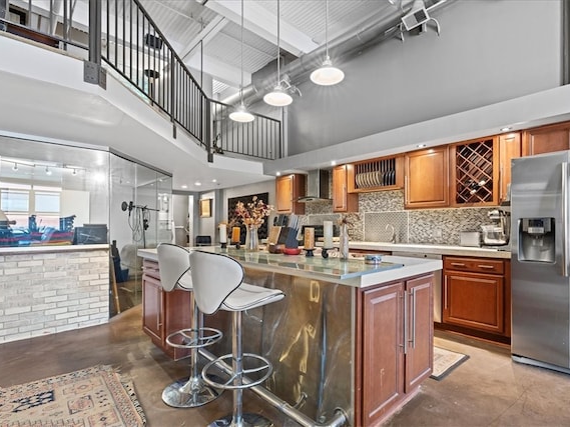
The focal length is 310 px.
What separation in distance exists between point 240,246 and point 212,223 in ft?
19.0

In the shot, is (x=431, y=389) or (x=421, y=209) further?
(x=421, y=209)

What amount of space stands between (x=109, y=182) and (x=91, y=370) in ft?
8.01

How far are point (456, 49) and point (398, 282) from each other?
12.3ft

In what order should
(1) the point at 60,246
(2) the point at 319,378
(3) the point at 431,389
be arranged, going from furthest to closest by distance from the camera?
(1) the point at 60,246 → (3) the point at 431,389 → (2) the point at 319,378

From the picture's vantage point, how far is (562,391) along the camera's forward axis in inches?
89.6

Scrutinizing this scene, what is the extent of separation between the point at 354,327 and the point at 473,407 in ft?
3.98

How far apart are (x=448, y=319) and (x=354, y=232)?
2.21 m

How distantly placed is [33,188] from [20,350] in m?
1.82

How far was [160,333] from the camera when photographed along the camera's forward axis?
3084 mm

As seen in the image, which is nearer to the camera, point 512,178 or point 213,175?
point 512,178

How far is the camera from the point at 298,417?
78.5 inches

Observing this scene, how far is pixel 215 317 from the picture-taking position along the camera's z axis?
294 centimetres

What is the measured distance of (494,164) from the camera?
3.46 metres

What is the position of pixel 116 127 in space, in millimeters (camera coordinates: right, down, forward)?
(-1742, -895, 3320)

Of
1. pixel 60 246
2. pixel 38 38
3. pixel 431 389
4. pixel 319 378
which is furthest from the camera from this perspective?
pixel 60 246

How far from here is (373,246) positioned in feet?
14.0

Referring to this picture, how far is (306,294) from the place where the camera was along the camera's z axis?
6.90ft

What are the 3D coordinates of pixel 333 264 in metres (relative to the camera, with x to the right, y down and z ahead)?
(0.31, 0.33, 1.99)

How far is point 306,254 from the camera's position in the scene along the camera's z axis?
251 cm

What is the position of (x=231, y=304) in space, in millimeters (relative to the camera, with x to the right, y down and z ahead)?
(-313, 544, 1873)

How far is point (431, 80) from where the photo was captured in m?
4.37

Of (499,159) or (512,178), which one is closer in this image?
(512,178)
